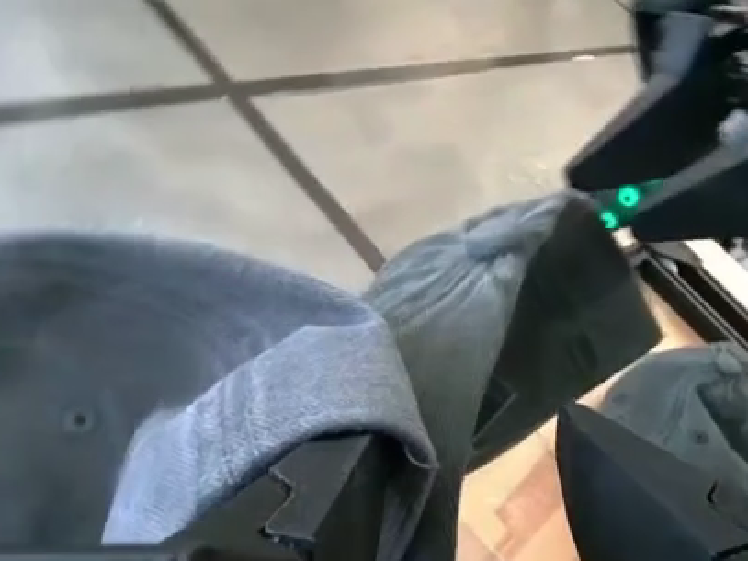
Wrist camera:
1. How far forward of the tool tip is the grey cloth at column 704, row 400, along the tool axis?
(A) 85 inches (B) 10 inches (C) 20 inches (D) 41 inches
B
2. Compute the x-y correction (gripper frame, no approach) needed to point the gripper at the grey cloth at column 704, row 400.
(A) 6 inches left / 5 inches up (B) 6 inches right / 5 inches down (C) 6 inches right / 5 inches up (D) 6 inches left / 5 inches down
B
